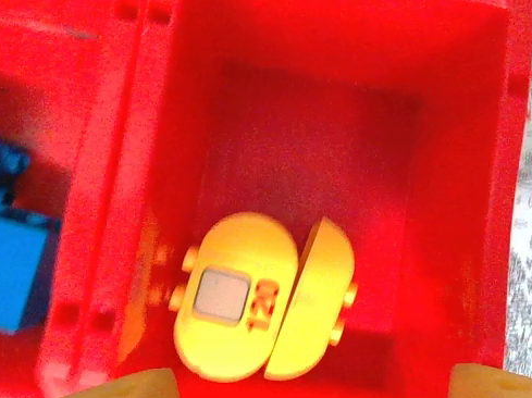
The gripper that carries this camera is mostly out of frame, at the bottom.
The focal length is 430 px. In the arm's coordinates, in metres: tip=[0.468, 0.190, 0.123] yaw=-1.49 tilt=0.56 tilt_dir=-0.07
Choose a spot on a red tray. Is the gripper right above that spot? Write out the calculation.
Red tray: at (469, 128)
Going straight down, the gripper lands at: (295, 339)
Offset right in the image ≈ 0.061 m
Offset up in the image ≈ 0.074 m
Image right, in the arm's axes = (cos(yaw), sin(yaw)) = (cos(-1.49), sin(-1.49)) = (0.081, -0.997)
Image up, in the arm's axes = (-sin(yaw), cos(yaw)) = (0.997, 0.081)
Move = offset right * image right + offset up * image up = 0.061 * (0.081, -0.997) + 0.074 * (0.997, 0.081) = (0.079, -0.055) m
New position = tip + move = (0.468, 0.190) + (0.079, -0.055) = (0.547, 0.135) m
Distance to move = sqrt(0.079^2 + (-0.055)^2) = 0.096 m
Lined up (within 0.02 m)? 0.096 >= 0.02, so no
